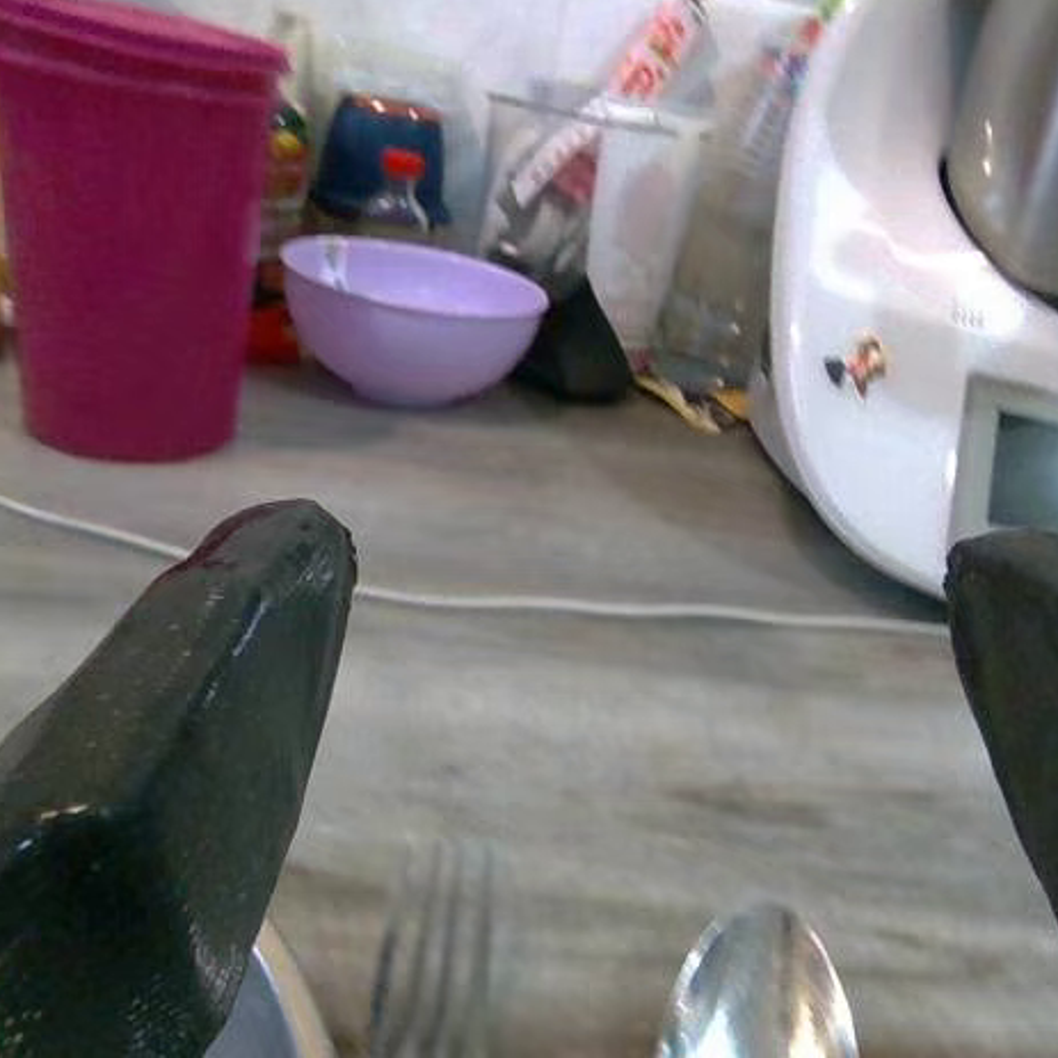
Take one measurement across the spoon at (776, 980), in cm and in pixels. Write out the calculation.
Real size ≈ 3.5 cm
Edge pixels: (675, 980), (839, 980)
Size in the image = 839 - 675 = 164 px
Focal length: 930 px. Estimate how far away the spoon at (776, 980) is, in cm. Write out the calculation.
Distance from the camera = focal length × real size / size in the image = 930 × 3.5 / 164 = 19.8 cm
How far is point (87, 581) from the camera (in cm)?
29.9
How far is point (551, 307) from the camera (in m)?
0.55
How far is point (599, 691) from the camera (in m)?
0.30
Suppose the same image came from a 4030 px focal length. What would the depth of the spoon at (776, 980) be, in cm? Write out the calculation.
Distance from the camera = focal length × real size / size in the image = 4030 × 3.5 / 164 = 86.0 cm
